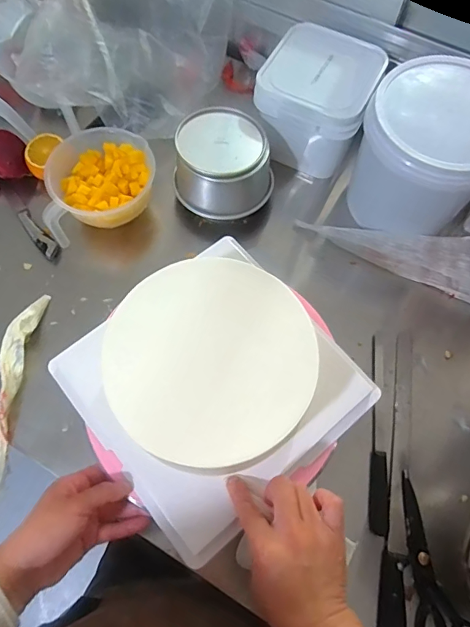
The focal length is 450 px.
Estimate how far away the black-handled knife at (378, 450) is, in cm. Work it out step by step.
Opposite edges: (378, 342), (378, 536)
Real size across the view ~ 26.3 cm
Apparent size = 536 - 342 = 194 px
Distance = focal length * real size / apparent size = 450 * 26.3 / 194 = 61.0 cm
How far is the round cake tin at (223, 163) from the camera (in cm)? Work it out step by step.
Opposite edges: (223, 106), (223, 220)
Real size across the view ~ 17.5 cm
Apparent size = 220 - 106 = 114 px
Distance = focal length * real size / apparent size = 450 * 17.5 / 114 = 69.1 cm
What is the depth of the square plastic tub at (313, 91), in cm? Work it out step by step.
Opposite edges: (339, 32), (280, 161)
Real size across the view ~ 23.4 cm
Apparent size = sqrt((339 - 280)**2 + (161 - 32)**2) = 142 px
Distance = focal length * real size / apparent size = 450 * 23.4 / 142 = 74.2 cm
